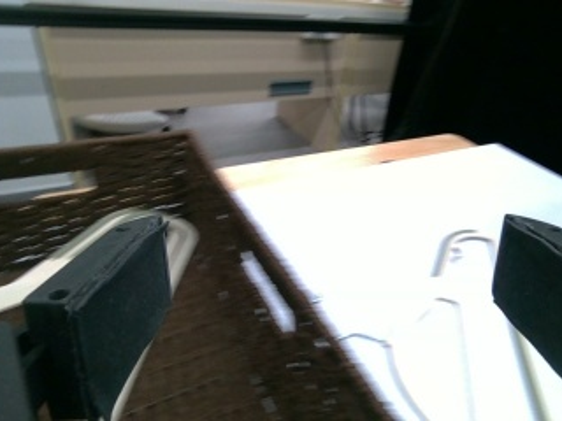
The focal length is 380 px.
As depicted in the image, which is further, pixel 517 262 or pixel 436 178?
pixel 436 178

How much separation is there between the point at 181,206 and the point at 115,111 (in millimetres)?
1154

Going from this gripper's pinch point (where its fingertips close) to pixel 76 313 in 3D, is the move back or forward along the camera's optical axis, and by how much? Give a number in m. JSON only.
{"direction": "back", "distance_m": 0.053}

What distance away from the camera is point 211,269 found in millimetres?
357

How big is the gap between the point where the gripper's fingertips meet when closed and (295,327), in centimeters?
11.3

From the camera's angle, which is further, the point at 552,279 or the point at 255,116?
the point at 255,116

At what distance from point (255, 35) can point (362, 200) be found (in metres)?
1.154

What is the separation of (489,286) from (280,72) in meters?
1.365

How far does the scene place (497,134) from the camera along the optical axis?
1254 millimetres

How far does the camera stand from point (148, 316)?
85mm

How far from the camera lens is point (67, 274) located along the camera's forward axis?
67 mm

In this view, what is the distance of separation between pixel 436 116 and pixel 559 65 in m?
0.521

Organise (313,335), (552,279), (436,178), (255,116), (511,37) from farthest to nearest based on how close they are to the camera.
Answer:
(255,116) > (511,37) > (436,178) > (313,335) > (552,279)

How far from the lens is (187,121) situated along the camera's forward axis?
6.978 feet

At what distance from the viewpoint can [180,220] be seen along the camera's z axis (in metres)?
0.403

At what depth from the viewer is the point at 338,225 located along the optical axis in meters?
0.464

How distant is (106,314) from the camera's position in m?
0.067

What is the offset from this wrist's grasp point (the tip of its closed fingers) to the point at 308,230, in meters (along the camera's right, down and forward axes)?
(0.019, 0.017, 0.338)

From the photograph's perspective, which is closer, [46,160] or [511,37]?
[46,160]

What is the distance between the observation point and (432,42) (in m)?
1.436

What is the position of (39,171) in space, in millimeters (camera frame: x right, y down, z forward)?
(-201, -33, 319)

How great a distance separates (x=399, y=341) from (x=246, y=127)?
1.940 m

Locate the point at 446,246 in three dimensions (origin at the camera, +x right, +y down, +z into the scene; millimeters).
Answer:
(199, 43, 449)

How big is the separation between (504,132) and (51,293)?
141.8cm

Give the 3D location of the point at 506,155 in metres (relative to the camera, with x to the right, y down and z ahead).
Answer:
(0.425, -0.104, 0.700)

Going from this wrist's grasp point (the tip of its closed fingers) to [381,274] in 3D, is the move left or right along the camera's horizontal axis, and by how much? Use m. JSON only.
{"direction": "right", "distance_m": 0.094}

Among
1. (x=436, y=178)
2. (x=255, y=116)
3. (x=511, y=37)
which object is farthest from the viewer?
(x=255, y=116)
